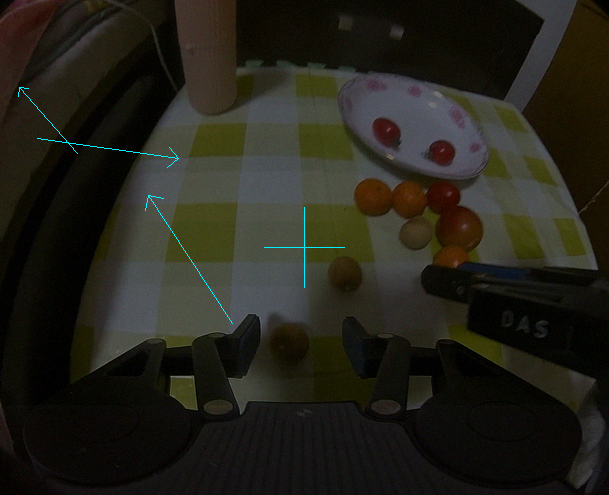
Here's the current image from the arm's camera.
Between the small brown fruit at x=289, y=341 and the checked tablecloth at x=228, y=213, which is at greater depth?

the checked tablecloth

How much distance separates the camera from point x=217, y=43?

20.2 cm

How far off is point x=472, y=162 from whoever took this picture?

25.8 cm

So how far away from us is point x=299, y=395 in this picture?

17.0 cm

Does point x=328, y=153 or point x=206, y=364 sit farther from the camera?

point x=328, y=153

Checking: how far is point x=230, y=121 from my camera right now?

27.9 cm

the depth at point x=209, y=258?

20.6 cm

